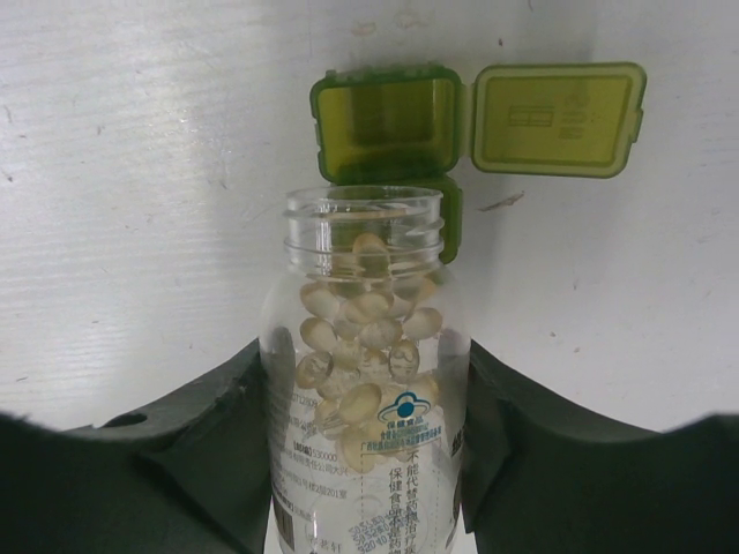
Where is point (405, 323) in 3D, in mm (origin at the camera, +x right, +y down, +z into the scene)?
(7, 9, 94)

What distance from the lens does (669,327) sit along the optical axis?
0.197m

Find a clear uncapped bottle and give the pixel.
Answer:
(368, 472)

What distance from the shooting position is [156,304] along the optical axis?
17.5 centimetres

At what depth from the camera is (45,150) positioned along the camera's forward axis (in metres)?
0.141

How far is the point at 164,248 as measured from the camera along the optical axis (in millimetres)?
162

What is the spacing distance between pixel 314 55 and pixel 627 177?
0.113m

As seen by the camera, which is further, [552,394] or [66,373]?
[66,373]

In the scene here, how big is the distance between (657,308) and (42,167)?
23.8cm

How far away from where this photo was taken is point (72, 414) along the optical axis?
0.680ft

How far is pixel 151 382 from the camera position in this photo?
7.81 inches

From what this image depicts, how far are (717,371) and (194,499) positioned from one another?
9.56 inches

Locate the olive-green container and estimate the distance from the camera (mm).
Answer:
[387,117], 122 mm

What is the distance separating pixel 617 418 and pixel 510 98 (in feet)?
0.616

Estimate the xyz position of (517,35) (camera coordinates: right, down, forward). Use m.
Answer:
(0.043, -0.071, 0.130)

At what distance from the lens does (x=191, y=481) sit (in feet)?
0.216

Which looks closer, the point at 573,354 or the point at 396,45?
the point at 396,45

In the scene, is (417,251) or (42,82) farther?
(42,82)

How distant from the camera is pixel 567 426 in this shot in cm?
6.8
